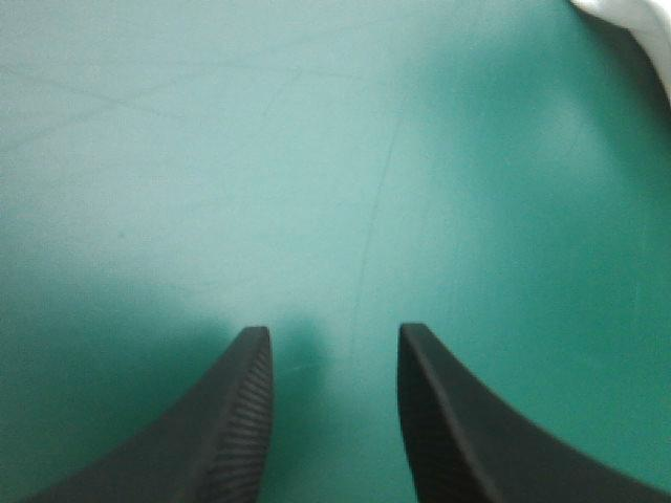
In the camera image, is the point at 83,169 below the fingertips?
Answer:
No.
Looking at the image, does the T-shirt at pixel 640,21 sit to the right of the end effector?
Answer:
Yes.
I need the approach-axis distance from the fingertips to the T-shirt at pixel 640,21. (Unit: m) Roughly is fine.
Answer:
0.11
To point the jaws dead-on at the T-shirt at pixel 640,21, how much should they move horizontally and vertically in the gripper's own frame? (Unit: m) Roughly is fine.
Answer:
0.12 to the right, then 0.07 up
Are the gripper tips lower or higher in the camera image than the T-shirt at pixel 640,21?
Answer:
Lower.
